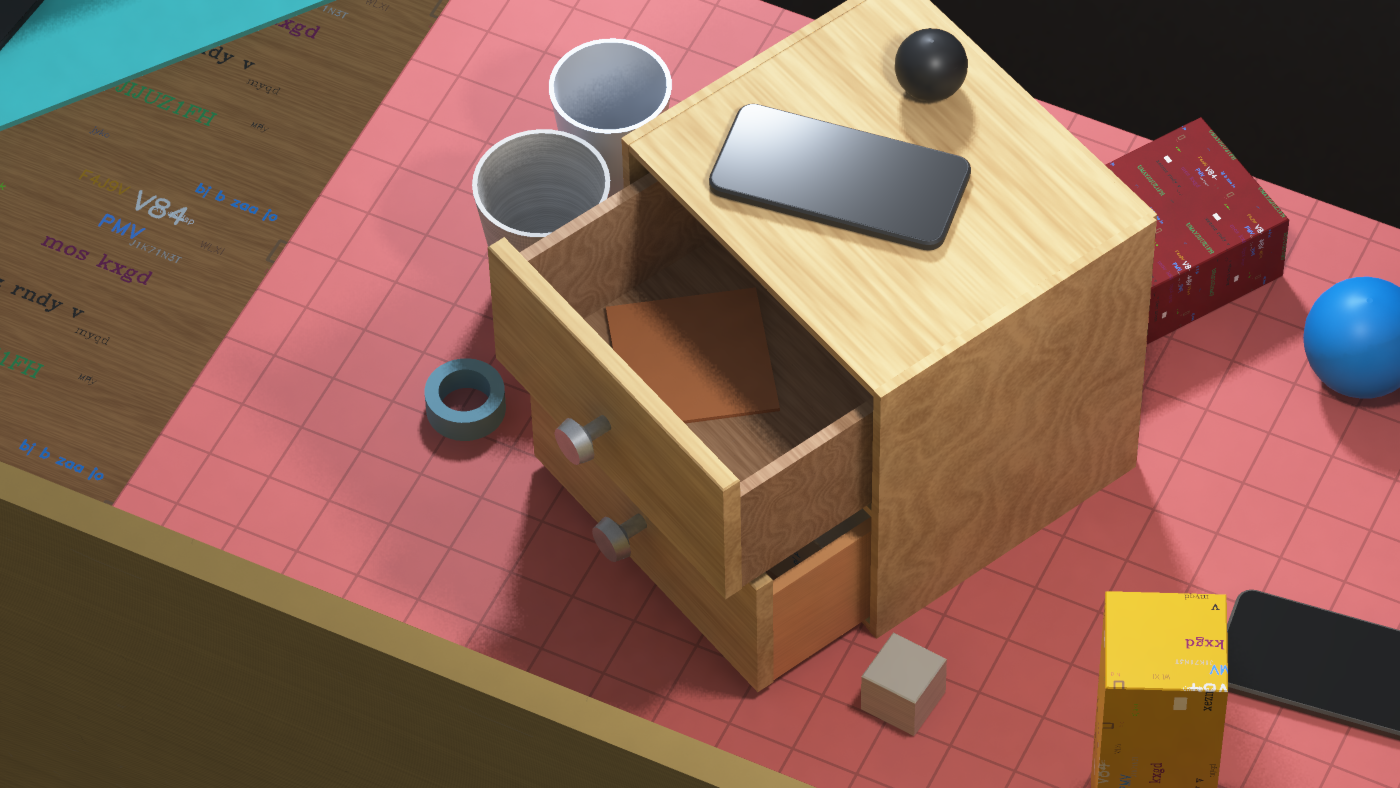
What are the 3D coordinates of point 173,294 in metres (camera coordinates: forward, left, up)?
(4.525, 0.438, 0.083)

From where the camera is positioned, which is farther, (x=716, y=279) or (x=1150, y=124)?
(x=1150, y=124)

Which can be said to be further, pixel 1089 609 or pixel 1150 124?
pixel 1150 124

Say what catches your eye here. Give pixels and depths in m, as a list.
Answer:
- tile (699, 353): 3.213 m
- phone (840, 176): 3.137 m

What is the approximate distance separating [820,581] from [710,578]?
9.0cm

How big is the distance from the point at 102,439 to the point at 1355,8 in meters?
1.26

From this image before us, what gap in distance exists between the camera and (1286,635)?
3.23m

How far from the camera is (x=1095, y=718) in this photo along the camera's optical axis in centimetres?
321.2

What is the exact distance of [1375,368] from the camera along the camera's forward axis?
10.816 feet

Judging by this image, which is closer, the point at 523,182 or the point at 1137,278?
the point at 1137,278

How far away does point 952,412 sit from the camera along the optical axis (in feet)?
10.23

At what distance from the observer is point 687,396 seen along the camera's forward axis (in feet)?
10.48

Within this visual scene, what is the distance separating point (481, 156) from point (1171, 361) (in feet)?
1.52

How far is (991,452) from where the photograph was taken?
3184mm

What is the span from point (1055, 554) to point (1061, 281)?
0.24 m

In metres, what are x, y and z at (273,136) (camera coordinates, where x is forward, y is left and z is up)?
(4.624, 0.362, 0.219)

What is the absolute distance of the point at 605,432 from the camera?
3120 millimetres

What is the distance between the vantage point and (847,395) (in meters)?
3.20
